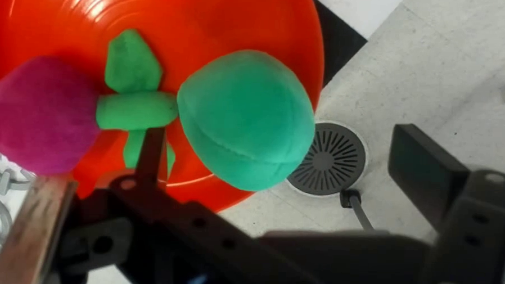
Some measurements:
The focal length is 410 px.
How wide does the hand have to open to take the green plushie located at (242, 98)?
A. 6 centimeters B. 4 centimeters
A
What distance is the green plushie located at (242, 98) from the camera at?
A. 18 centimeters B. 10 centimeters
A
